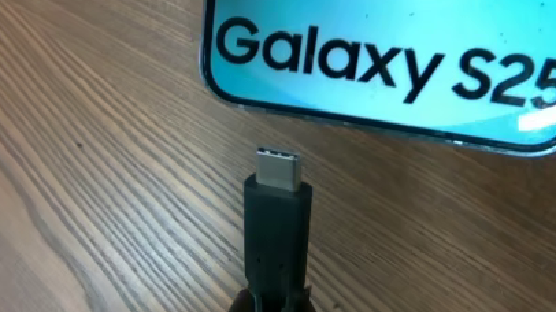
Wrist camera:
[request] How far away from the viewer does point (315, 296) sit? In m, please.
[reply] Point (315, 296) sits about 0.220 m away.
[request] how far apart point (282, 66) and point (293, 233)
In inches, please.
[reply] Roughly 1.3 in.
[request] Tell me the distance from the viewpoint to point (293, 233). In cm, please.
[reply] Roughly 8.7 cm.
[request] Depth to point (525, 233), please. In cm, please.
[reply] 18.2 cm from the camera.
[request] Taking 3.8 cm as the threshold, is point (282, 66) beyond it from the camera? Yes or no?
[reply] yes
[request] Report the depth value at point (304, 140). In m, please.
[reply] Depth: 0.226 m.
